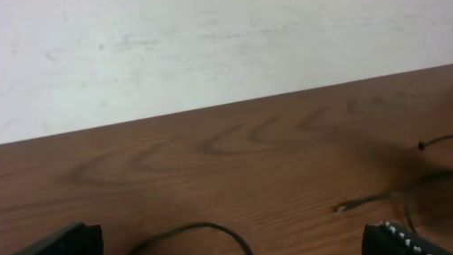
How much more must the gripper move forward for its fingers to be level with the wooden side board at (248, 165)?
33.4cm
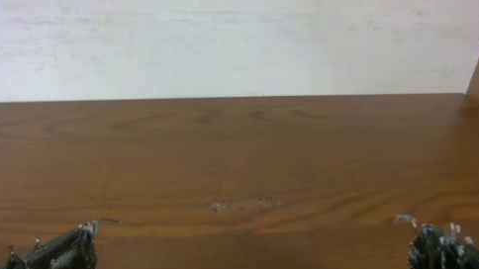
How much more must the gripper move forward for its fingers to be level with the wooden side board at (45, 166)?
29.7cm
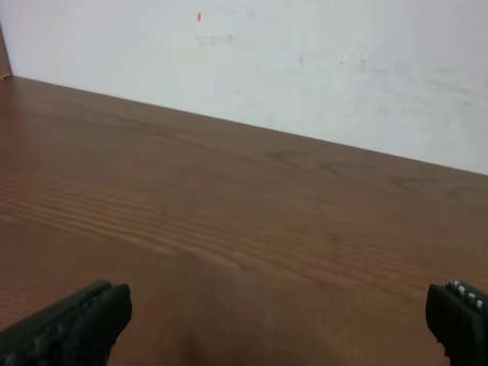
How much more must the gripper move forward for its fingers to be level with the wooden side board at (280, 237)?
24.9cm
